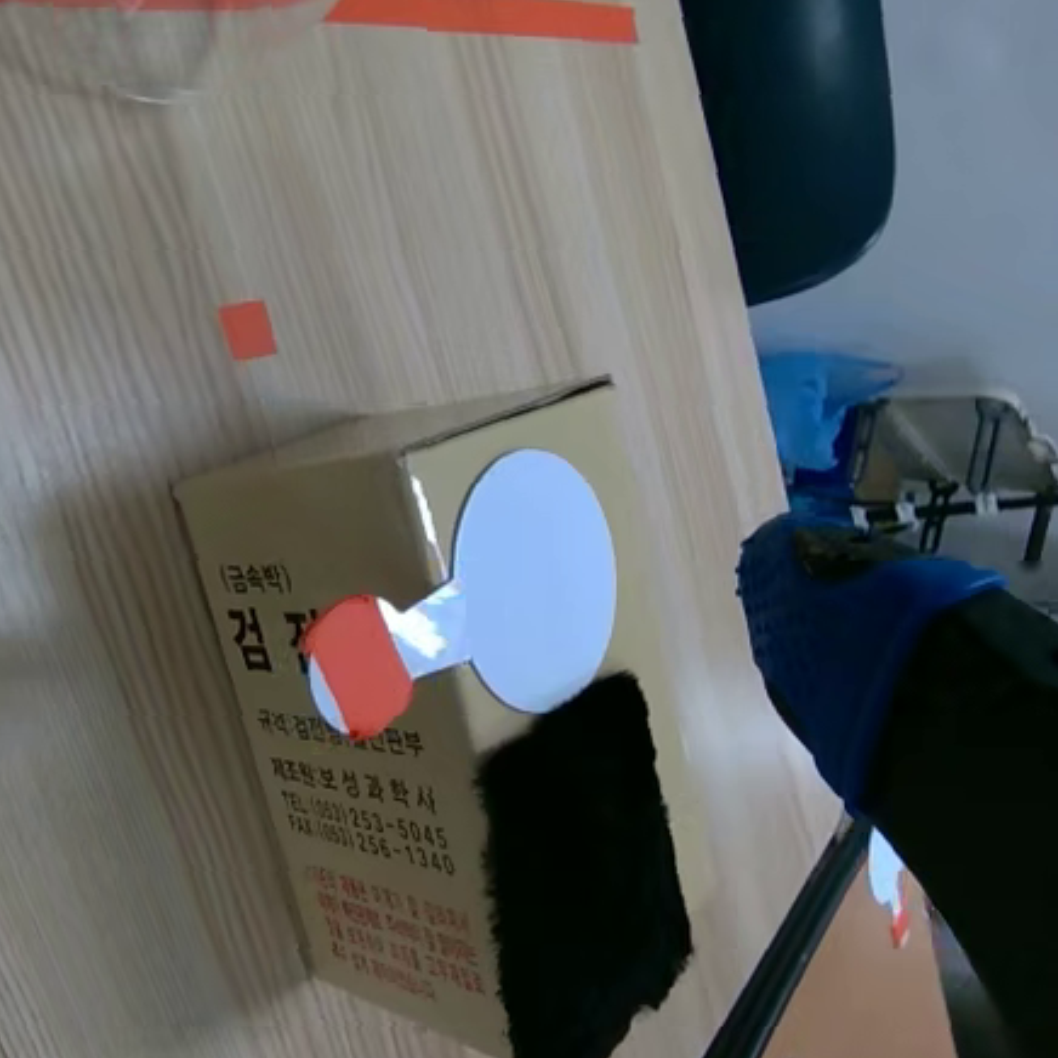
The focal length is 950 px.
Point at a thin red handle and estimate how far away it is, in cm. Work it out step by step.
Position in the image: (350, 658)
Edge pixels: (343, 600), (377, 731)
Apparent size = √((377 − 343)² + (731 − 600)²) = 135 px
True size ≈ 3.0 cm
Distance from the camera = focal length × true size ÷ apparent size = 950 × 3.0 ÷ 135 = 21.1 cm
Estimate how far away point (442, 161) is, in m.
0.40
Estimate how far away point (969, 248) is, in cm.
151.3
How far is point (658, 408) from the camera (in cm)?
51.1
